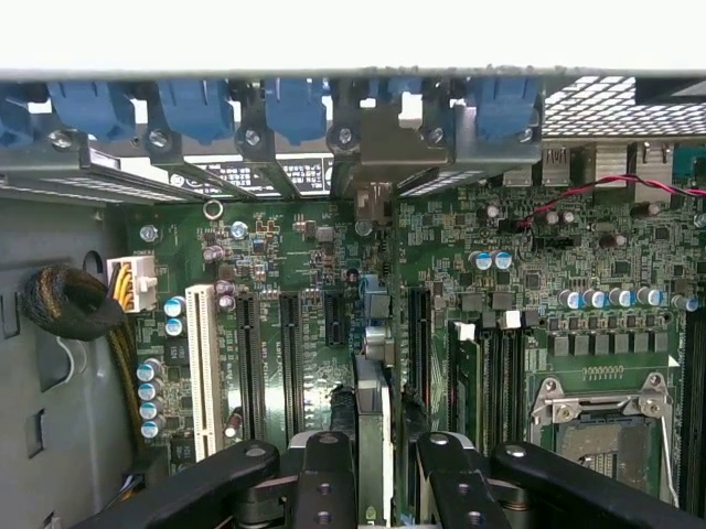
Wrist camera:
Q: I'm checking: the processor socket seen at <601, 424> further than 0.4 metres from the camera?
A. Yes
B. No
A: B. No
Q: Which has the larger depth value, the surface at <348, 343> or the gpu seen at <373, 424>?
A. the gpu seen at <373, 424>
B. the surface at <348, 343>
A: B. the surface at <348, 343>
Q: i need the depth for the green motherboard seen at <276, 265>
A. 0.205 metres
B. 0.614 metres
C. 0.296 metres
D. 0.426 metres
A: A. 0.205 metres
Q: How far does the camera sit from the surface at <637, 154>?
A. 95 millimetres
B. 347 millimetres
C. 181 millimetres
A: C. 181 millimetres
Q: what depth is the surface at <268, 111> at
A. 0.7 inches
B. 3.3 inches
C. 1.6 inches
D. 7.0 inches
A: B. 3.3 inches
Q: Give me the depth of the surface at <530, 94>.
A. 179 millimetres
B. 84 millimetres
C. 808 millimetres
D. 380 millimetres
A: B. 84 millimetres
